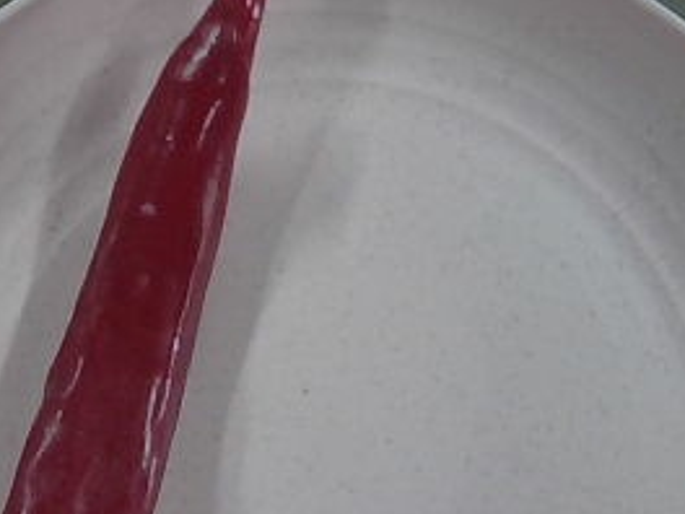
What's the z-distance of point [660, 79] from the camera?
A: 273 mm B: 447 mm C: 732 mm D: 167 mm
A: 273 mm
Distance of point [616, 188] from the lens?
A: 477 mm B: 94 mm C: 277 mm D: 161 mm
C: 277 mm
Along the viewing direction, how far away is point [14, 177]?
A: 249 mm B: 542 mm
A: 249 mm
